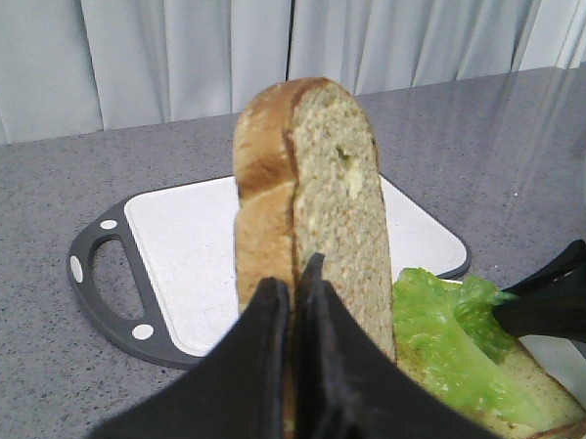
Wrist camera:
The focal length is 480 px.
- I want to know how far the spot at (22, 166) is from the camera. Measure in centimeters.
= 57.3
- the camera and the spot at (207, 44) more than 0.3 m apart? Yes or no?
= yes
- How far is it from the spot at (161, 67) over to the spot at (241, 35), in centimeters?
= 12.1
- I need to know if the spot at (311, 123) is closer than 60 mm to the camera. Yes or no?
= no
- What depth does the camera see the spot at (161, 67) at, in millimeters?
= 654
